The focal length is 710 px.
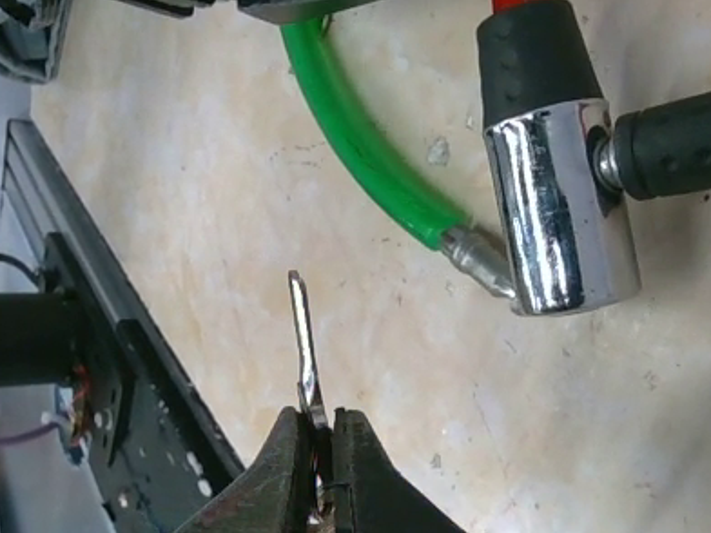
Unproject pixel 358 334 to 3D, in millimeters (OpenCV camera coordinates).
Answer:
(1, 23, 240)

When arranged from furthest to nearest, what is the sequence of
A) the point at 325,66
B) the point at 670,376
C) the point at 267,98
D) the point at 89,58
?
the point at 89,58
the point at 267,98
the point at 325,66
the point at 670,376

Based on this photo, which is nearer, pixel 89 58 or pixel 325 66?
pixel 325 66

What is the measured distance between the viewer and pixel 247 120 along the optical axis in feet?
0.99

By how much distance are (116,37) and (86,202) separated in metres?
0.12

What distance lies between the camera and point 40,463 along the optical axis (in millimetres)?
609

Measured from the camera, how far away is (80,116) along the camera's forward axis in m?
0.50

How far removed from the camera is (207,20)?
1.100ft

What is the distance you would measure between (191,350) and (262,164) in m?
0.11

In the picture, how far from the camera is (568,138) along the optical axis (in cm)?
13.5

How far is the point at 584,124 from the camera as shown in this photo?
136 mm

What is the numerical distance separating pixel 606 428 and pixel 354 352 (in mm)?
99

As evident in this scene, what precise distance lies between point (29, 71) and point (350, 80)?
1.315 ft

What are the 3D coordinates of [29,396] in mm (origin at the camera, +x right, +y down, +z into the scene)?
(-300, 119, 641)

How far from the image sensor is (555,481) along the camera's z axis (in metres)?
0.17

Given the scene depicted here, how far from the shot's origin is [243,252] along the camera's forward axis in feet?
1.01

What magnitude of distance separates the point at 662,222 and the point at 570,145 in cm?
3.3

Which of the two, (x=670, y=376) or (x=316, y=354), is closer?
(x=670, y=376)

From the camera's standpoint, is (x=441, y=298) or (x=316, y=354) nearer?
(x=441, y=298)

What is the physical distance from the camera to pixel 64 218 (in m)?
0.55

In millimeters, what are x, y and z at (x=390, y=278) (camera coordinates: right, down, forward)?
(11, 4, 226)

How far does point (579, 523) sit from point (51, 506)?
0.53 m

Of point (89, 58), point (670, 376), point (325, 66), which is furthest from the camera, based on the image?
point (89, 58)
